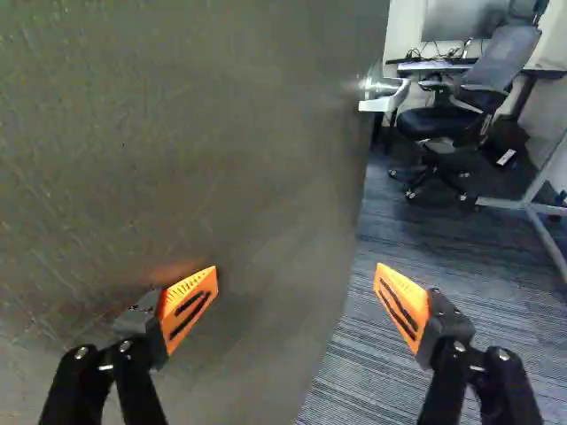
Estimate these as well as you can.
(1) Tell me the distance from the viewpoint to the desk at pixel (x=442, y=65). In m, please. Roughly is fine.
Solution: 1.8
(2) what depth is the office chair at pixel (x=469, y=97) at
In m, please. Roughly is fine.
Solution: 1.3
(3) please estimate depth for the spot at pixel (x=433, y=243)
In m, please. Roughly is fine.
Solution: 1.3
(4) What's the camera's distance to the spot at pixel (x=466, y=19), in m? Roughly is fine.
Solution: 1.7
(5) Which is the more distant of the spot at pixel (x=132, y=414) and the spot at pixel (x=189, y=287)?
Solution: spot at pixel (x=189, y=287)
